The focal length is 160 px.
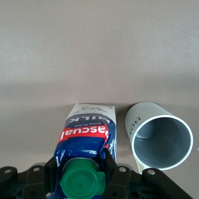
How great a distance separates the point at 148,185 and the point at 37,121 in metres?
0.269

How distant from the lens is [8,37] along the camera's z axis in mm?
289

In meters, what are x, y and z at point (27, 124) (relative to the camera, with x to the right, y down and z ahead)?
(-0.147, 0.051, 0.321)

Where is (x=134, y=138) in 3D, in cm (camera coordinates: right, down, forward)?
(4.7, 5.4, 22.0)

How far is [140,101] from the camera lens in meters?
0.307

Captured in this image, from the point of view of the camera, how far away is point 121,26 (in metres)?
0.281

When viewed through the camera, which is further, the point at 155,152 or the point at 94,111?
the point at 155,152

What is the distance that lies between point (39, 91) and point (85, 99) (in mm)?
90

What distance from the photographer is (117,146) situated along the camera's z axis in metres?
0.326

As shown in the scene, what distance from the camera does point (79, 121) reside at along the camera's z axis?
0.175m

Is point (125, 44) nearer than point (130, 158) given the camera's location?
Yes

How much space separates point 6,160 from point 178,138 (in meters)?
0.345

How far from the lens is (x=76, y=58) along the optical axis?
29.3cm

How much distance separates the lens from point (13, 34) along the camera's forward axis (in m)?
0.288

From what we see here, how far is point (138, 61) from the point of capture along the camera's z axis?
291 mm

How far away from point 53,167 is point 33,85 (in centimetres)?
22.2

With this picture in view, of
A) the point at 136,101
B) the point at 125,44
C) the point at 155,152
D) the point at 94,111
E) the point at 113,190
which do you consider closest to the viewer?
the point at 113,190

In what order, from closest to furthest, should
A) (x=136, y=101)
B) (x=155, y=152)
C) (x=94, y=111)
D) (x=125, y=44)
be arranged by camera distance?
(x=94, y=111)
(x=155, y=152)
(x=125, y=44)
(x=136, y=101)

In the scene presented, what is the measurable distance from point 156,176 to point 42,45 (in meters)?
0.276

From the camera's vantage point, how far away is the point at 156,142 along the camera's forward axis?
0.295 m

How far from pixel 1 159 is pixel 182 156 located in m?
0.352

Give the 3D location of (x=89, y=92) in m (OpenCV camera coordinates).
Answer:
(-0.019, -0.013, 0.305)
